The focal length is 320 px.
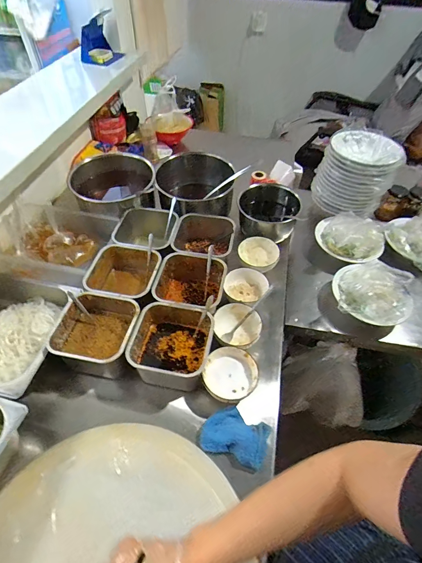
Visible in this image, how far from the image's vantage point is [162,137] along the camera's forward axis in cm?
133.7

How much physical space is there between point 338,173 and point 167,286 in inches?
23.88

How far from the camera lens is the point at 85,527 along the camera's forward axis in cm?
52.2

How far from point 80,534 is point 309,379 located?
642mm

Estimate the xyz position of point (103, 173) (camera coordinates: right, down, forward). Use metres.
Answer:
(-0.348, -0.350, 1.022)

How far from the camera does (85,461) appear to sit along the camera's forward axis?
0.582 metres

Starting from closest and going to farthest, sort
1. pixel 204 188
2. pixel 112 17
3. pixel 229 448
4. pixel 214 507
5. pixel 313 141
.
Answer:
1. pixel 214 507
2. pixel 229 448
3. pixel 204 188
4. pixel 112 17
5. pixel 313 141

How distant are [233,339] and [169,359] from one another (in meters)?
0.166

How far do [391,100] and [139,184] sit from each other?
2.209 m

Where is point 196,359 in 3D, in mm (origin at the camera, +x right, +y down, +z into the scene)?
(-32, 168, 682)

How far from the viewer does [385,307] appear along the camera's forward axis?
744 millimetres

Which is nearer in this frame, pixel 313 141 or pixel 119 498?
pixel 119 498

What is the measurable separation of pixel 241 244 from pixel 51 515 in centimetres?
71.8

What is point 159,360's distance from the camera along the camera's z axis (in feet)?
2.180

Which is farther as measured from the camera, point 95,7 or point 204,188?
point 95,7

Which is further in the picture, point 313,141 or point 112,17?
point 313,141

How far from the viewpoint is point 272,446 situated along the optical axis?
0.608m

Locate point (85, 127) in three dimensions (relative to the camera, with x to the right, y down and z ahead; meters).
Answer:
(-0.476, -0.585, 1.200)

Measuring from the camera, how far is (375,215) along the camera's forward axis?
3.629 feet

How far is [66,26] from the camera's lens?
219.4cm

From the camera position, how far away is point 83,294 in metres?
0.713

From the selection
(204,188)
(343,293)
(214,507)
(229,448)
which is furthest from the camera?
(204,188)

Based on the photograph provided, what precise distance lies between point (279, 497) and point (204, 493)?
0.796ft
